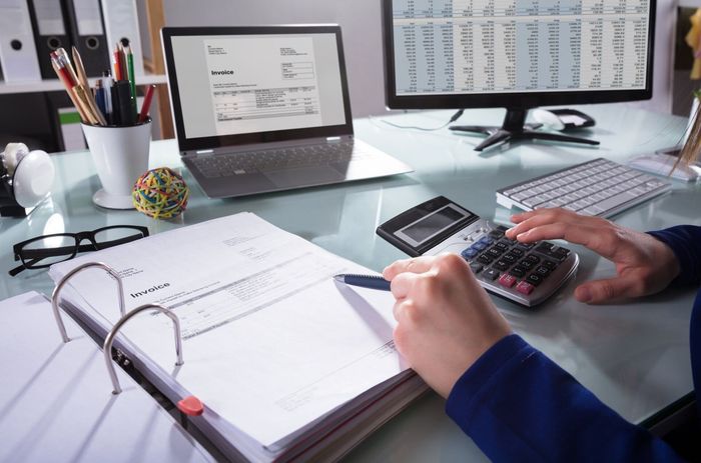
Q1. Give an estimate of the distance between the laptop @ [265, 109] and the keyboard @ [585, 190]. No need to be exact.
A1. 448 millimetres.

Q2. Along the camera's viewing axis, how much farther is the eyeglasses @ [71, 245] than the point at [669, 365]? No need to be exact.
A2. 179 millimetres.

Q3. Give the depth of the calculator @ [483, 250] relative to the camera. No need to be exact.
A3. 904 millimetres.

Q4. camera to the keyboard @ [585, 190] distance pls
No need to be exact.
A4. 1088 millimetres.

